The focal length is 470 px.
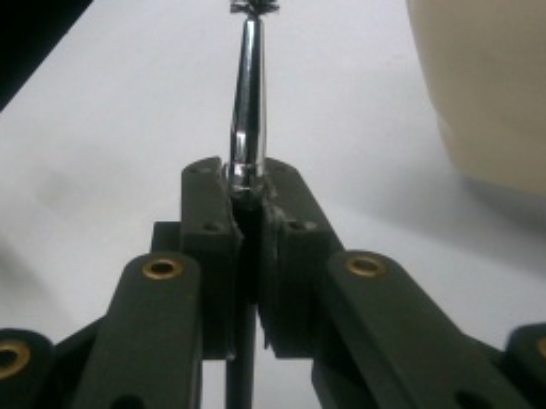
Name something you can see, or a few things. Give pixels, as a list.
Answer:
- brush [248, 84]

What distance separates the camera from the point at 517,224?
19.0 centimetres

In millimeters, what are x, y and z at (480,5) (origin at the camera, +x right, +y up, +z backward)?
(51, 50, -126)

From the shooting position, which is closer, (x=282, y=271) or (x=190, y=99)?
(x=282, y=271)

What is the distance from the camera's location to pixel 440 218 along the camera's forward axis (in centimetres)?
20.4

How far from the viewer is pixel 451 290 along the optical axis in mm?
186

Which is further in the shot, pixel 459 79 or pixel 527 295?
pixel 527 295

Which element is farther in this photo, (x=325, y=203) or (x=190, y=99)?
(x=190, y=99)

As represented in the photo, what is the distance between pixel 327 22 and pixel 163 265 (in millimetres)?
268

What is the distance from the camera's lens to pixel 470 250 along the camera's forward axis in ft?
0.63

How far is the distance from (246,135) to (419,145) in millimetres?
144

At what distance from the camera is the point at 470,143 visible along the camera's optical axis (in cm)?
17.9

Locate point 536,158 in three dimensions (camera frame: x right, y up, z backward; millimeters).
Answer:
(85, 15, -166)

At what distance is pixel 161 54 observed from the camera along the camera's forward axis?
0.38 meters

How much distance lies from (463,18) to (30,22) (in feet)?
2.19

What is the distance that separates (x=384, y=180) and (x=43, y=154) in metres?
0.29

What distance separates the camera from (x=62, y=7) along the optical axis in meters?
0.64

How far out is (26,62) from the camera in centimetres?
63.2
